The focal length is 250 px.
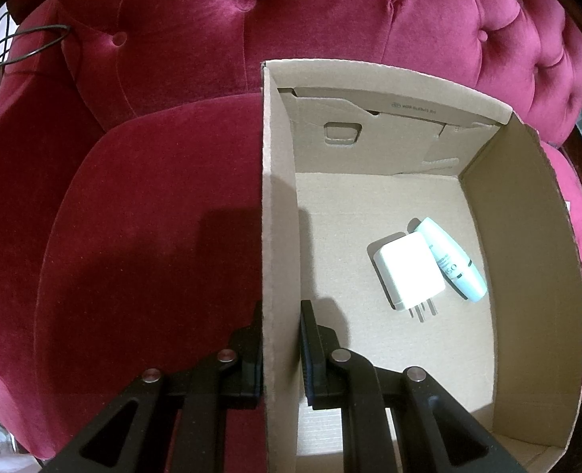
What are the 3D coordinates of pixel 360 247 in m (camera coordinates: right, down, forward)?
(0.058, 0.009, 0.200)

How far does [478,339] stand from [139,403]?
25.3 centimetres

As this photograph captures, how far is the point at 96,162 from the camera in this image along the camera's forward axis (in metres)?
0.259

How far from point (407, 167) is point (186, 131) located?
260mm

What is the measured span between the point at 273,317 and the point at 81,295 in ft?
0.775

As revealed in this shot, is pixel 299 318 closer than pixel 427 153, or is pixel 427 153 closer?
pixel 299 318

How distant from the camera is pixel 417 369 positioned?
0.066m

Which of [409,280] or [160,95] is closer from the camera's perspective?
[409,280]

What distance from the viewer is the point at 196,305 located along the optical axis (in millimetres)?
181

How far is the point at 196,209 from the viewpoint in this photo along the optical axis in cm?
21.8

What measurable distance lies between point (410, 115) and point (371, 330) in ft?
0.560

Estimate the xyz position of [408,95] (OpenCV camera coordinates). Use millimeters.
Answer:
(85, -101, 140)

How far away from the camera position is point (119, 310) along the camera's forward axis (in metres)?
0.176

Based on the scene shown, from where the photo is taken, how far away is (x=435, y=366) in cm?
16.0

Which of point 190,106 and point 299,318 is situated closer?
point 299,318

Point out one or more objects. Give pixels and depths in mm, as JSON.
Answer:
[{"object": "crimson velvet sofa", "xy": [146, 229], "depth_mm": 210}, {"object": "pale blue tube", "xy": [455, 261], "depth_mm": 171}, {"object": "white plug charger", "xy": [409, 274], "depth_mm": 164}]

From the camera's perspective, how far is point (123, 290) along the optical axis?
0.184 meters

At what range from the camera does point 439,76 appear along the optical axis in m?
0.264
